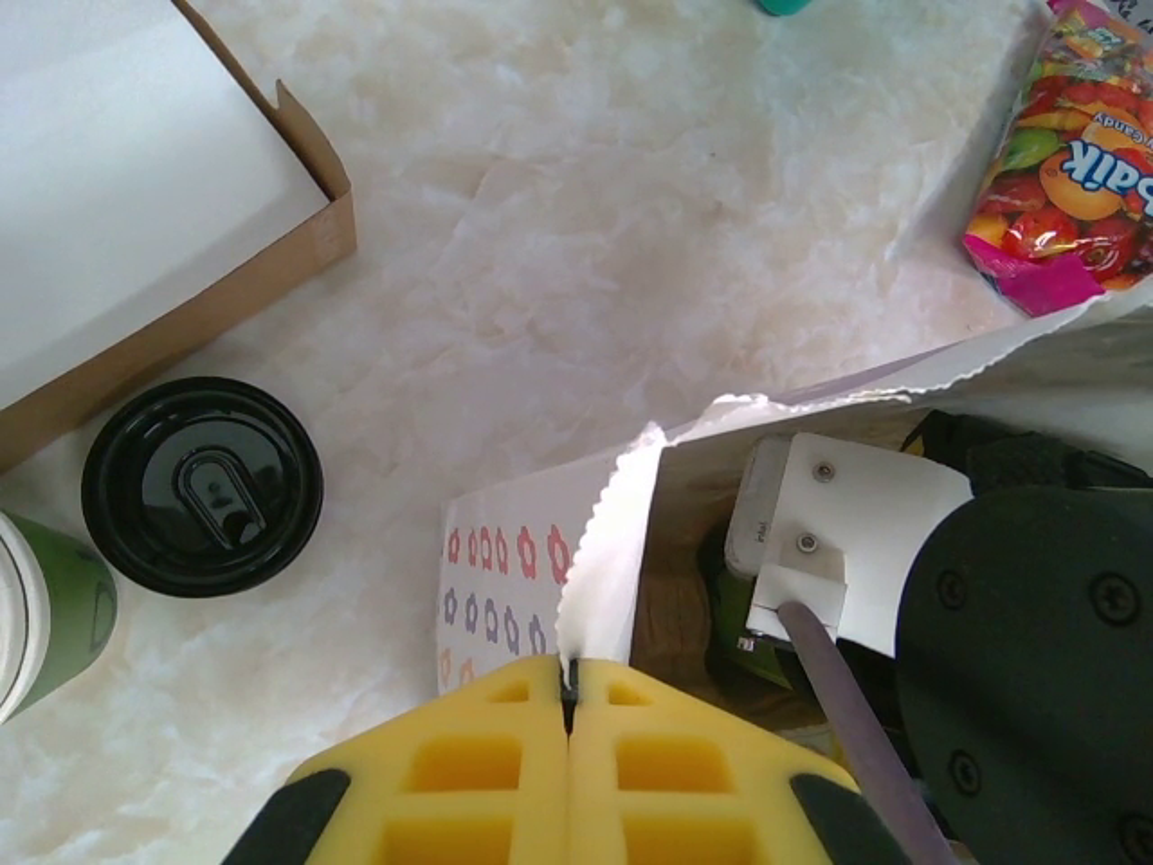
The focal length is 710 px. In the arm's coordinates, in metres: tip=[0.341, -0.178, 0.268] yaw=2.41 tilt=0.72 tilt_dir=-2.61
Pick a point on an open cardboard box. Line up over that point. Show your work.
Open cardboard box: pixel (163, 235)
Where the gripper would land: (430, 624)
Error right in the picture ≈ -0.127 m
Error up in the picture ≈ 0.167 m
Picture right, in the arm's axes = (cos(yaw), sin(yaw)) = (cos(2.41), sin(2.41)) = (-0.744, 0.668)
Picture up, in the arm's axes = (-sin(yaw), cos(yaw)) = (-0.668, -0.744)
Move = error right × picture right + error up × picture up = -0.127 × (-0.744, 0.668) + 0.167 × (-0.668, -0.744) = (-0.017, -0.209) m
Goal = tip + move = (0.341, -0.178) + (-0.017, -0.209) = (0.324, -0.387) m
Distance to move = √((-0.017)² + (-0.209)²) = 0.210 m
Lined up before the move (within 0.02 m)? 0.210 ≥ 0.02, so no
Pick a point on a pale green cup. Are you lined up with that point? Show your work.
Pale green cup: pixel (45, 613)
Where the gripper would land: (430, 624)
Error right in the picture ≈ -0.122 m
Error up in the picture ≈ 0.006 m
Picture right, in the arm's axes = (cos(yaw), sin(yaw)) = (cos(2.41), sin(2.41)) = (-0.744, 0.668)
Picture up, in the arm's axes = (-sin(yaw), cos(yaw)) = (-0.668, -0.744)
Move = error right × picture right + error up × picture up = -0.122 × (-0.744, 0.668) + 0.006 × (-0.668, -0.744) = (0.087, -0.086) m
Goal = tip + move = (0.341, -0.178) + (0.087, -0.086) = (0.428, -0.264) m
Distance to move = √(0.087² + (-0.086)²) = 0.122 m
Lined up (within 0.02 m)? 0.122 ≥ 0.02, so no
